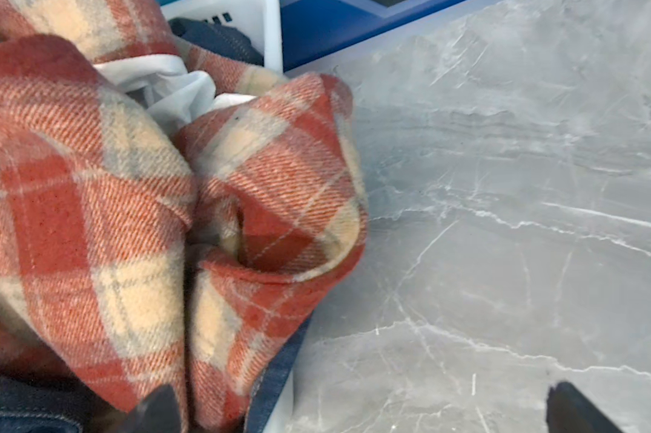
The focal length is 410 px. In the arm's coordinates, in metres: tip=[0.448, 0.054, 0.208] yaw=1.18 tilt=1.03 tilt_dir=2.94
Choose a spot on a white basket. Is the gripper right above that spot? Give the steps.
White basket: at (240, 5)
Spot straight below the gripper: (448, 418)
Error right in the picture ~ -0.129 m
Error up in the picture ~ 0.282 m
Picture right, in the arm's axes = (cos(yaw), sin(yaw)) = (cos(1.18), sin(1.18)) = (0.381, 0.925)
Picture up, in the arm's axes = (-sin(yaw), cos(yaw)) = (-0.925, 0.381)
Move = error right * picture right + error up * picture up = -0.129 * (0.381, 0.925) + 0.282 * (-0.925, 0.381) = (-0.310, -0.012) m
Target = tip + move = (0.448, 0.054) + (-0.310, -0.012) = (0.138, 0.042) m
Distance to move = sqrt((-0.310)**2 + (-0.012)**2) = 0.310 m
Lined up (within 0.02 m)? 0.310 >= 0.02, so no
